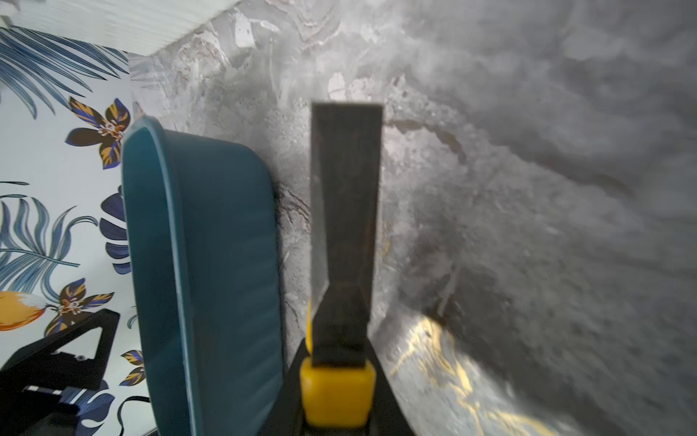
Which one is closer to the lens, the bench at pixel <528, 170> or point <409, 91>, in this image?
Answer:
That's the bench at pixel <528, 170>.
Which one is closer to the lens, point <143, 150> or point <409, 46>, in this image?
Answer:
That's point <409, 46>.
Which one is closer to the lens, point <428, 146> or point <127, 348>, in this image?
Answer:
That's point <428, 146>.
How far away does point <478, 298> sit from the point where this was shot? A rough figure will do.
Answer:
Around 0.09 m.
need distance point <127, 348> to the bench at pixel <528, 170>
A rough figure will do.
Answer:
Roughly 0.81 m in a straight line.
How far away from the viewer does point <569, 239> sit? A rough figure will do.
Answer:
It's about 0.07 m away.
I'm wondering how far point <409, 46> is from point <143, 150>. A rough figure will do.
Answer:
Somewhere around 0.22 m.
